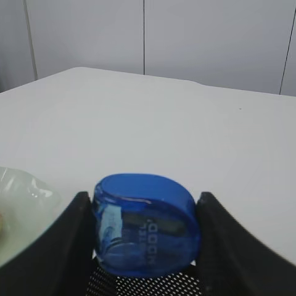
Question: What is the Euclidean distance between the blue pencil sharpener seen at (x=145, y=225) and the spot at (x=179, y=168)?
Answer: 34.7 cm.

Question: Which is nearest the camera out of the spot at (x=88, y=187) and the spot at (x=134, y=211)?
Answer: The spot at (x=134, y=211).

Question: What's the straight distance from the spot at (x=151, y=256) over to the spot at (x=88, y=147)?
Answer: 41.4 cm.

